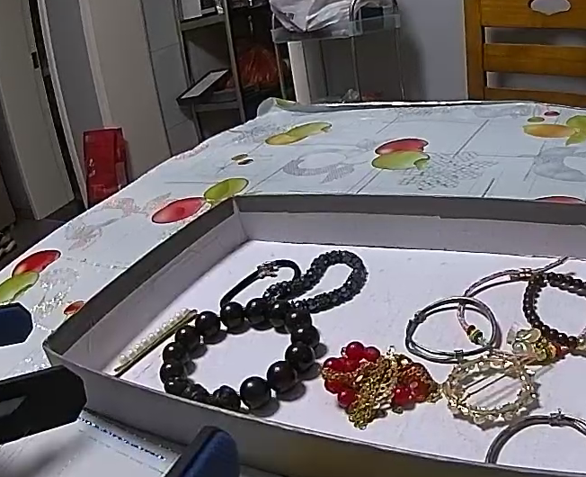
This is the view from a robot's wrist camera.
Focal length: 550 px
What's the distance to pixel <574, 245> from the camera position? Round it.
11 in

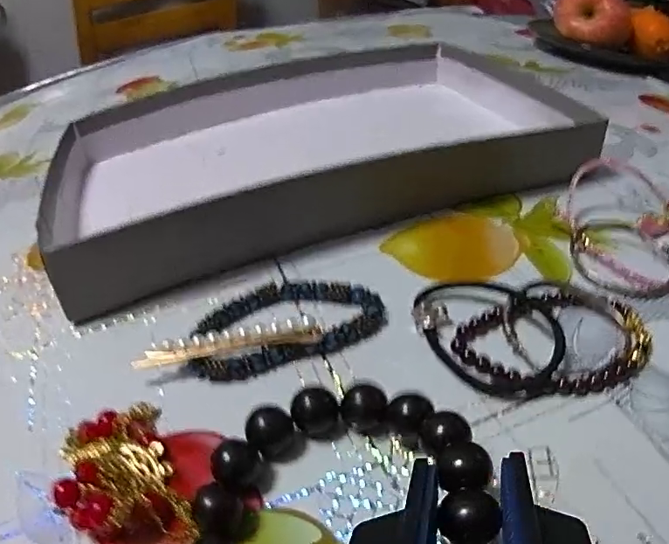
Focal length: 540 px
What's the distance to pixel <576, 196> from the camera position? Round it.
11 in

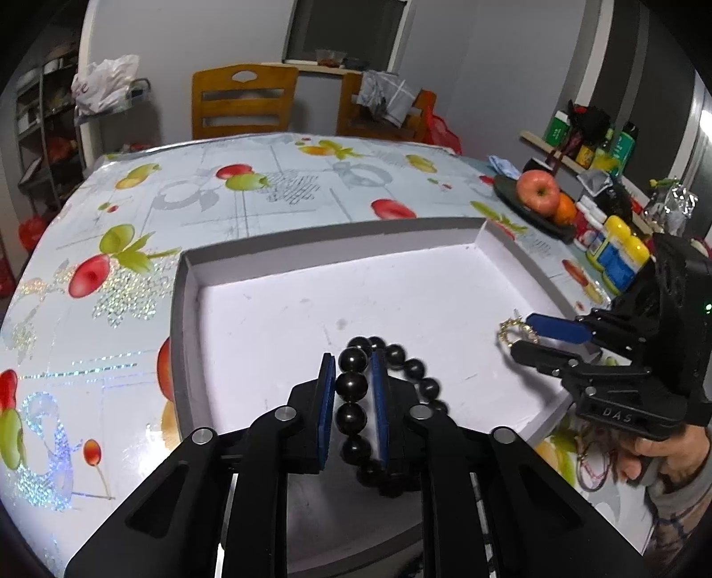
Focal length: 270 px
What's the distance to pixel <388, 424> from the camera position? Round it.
3 in

